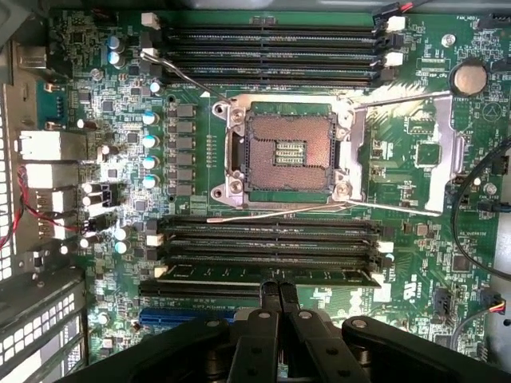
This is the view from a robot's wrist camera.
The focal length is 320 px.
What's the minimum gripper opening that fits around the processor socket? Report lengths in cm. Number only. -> 5.6
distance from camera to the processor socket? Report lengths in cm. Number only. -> 20.8
